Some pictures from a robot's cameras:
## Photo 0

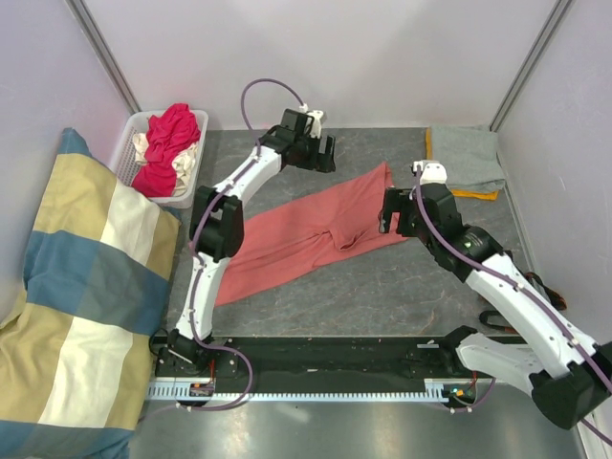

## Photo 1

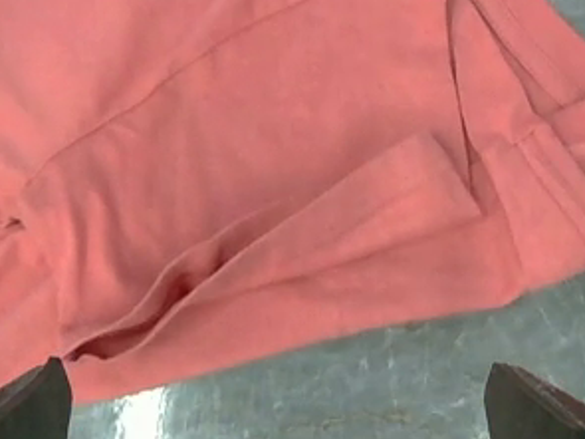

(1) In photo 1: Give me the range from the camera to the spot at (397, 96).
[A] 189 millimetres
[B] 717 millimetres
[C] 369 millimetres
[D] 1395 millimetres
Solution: C
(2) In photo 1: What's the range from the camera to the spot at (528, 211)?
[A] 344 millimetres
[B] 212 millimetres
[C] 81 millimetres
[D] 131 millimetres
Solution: A
